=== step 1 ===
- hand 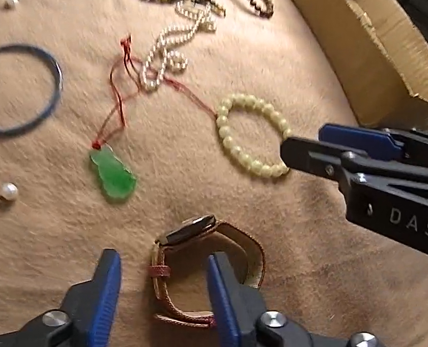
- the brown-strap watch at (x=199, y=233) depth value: 0.149 meters
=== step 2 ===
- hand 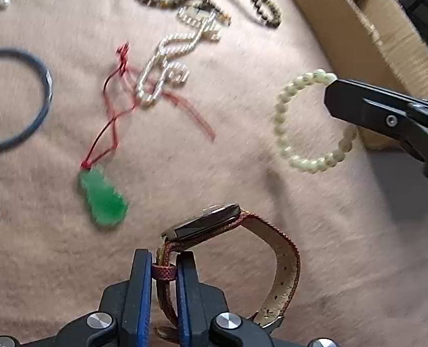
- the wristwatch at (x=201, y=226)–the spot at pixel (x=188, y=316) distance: 0.037 meters
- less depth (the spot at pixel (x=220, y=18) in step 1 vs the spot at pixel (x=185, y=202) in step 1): the spot at pixel (x=185, y=202) in step 1
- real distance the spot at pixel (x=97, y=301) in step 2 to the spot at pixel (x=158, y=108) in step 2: 0.113 meters
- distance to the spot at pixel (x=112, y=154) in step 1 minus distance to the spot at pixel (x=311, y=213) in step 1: -0.043 meters
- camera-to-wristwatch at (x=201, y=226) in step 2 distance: 0.109 meters
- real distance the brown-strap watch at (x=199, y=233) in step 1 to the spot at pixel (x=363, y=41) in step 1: 0.219 meters
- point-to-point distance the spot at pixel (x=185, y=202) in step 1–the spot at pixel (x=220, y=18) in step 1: 0.171 meters
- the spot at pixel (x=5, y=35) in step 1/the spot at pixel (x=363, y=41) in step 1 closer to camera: the spot at pixel (x=5, y=35) in step 1
